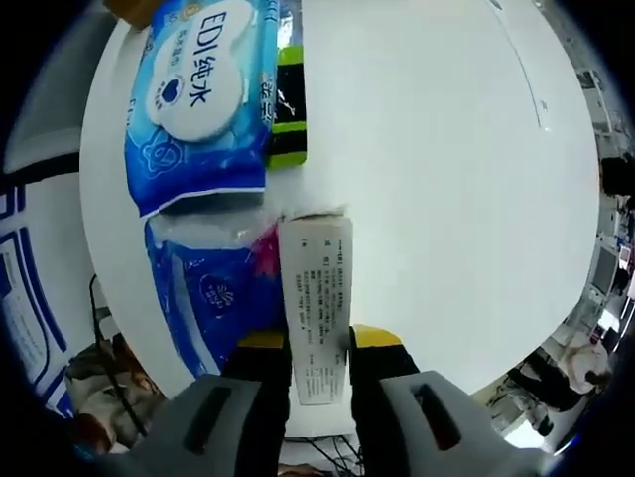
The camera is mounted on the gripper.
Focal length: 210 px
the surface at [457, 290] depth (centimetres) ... 17
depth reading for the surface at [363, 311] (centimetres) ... 16
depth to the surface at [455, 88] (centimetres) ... 12
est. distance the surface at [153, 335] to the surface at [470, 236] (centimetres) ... 35
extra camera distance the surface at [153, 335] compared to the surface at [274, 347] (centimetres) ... 9
